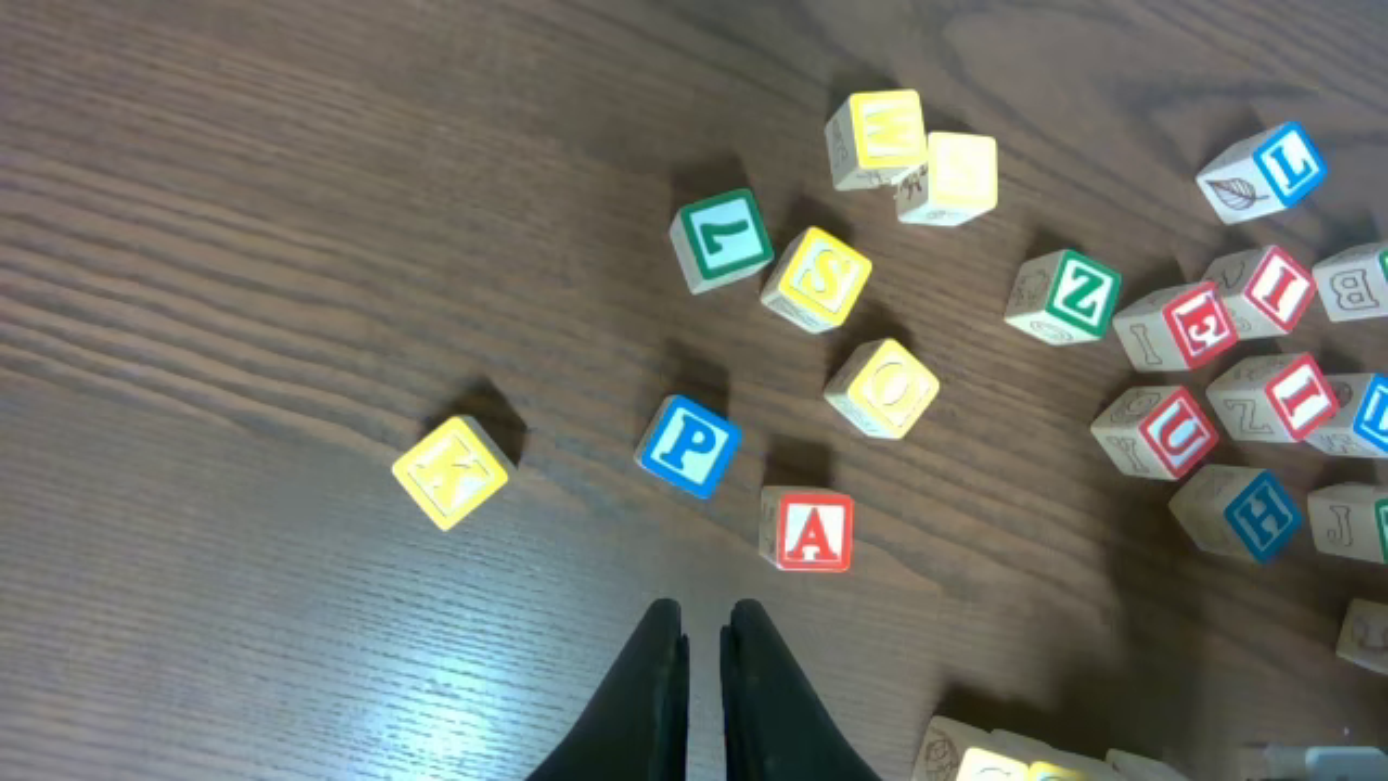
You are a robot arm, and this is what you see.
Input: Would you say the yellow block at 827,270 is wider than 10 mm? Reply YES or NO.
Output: YES
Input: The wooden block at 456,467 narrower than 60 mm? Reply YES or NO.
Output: YES
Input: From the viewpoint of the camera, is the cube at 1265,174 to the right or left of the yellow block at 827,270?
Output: right
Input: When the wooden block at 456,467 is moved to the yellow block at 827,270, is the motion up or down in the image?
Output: up
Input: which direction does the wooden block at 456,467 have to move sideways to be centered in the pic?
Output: right
